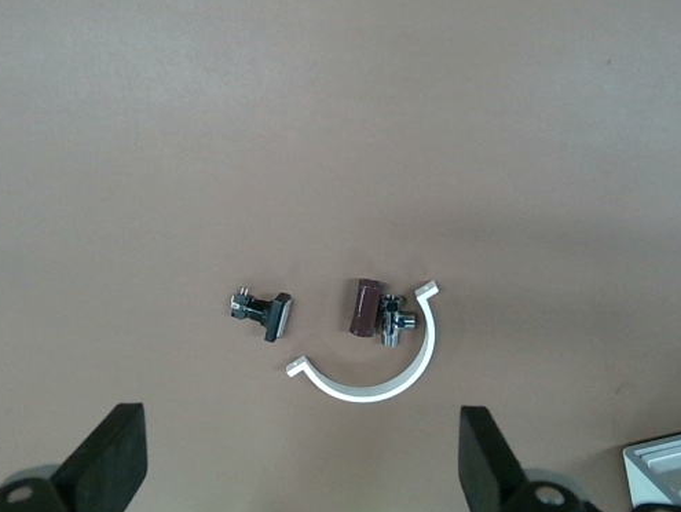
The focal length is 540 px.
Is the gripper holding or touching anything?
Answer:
No, nothing between the fingers
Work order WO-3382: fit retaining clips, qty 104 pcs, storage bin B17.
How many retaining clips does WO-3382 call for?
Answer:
WO-3382 calls for 104 pcs.
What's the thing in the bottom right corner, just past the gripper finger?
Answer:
It's a pale grey or white object with a raised rim and a recessed top, only partly in view.
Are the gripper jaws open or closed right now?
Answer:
Open, set wide apart
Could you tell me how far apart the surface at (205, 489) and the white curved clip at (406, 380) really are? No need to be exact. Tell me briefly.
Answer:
I get 11 inches.
